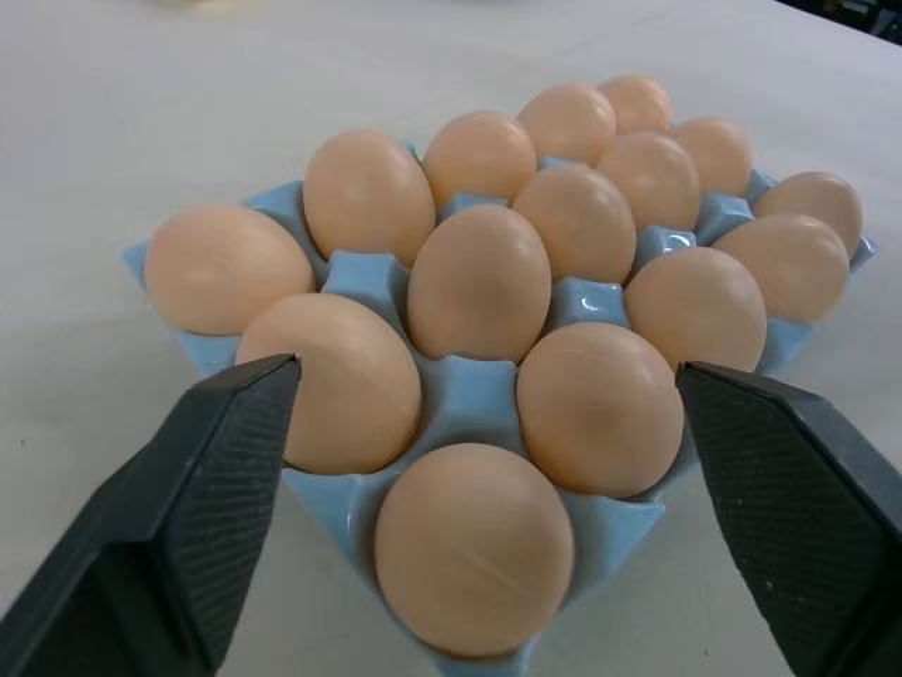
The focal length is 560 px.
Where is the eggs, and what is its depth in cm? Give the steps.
Location: (477, 279)
Edges: (476, 358), (483, 204)
Size in the image = √((483 - 476)² + (358 - 204)²) = 154 px
Real size ≈ 4.0 cm
Distance = focal length × real size / size in the image = 560 × 4.0 / 154 = 14.5 cm
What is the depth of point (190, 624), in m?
0.062
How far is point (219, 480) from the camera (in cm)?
6.7
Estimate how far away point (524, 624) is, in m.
0.095
